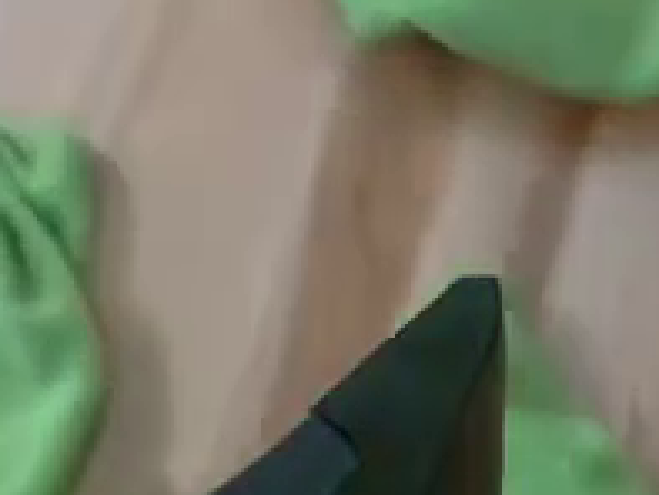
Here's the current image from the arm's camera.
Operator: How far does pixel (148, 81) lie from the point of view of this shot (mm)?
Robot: Approx. 389mm.
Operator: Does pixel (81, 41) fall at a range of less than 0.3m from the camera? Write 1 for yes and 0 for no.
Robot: 0
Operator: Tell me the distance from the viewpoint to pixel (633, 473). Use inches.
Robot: Approx. 12.4in.
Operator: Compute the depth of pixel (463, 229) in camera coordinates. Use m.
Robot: Approx. 0.360m.
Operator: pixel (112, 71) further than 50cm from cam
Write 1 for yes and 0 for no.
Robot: 0
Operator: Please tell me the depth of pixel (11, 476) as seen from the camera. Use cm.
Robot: Approx. 34.2cm.
